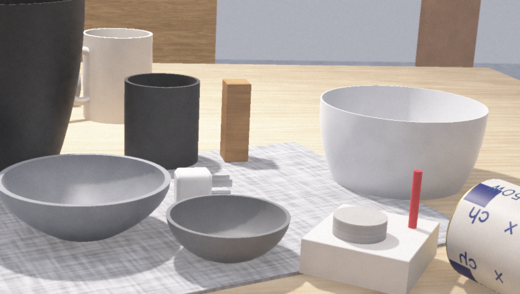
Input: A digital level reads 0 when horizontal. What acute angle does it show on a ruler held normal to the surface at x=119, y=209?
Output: about 11 degrees
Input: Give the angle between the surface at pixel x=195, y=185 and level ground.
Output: about 90 degrees
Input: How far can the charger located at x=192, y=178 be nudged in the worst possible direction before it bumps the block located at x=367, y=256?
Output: about 0.105 m
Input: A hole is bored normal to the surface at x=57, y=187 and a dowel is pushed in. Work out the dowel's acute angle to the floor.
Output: about 45 degrees
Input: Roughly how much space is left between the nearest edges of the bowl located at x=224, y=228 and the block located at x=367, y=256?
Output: about 0.015 m
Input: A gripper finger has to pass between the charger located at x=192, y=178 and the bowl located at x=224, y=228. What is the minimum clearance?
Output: about 0.048 m
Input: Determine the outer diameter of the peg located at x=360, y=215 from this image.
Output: about 0.039 m
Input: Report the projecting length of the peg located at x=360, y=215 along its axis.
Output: about 0.014 m
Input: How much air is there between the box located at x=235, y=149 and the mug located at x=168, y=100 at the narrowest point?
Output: about 0.025 m
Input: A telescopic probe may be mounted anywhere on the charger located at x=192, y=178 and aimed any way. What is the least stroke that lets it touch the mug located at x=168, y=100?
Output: about 0.089 m
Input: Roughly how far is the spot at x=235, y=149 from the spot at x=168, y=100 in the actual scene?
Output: about 0.093 m
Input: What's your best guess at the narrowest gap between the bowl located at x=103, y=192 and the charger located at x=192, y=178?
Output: about 0.022 m
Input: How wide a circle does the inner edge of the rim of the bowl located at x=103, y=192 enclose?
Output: about 0.123 m
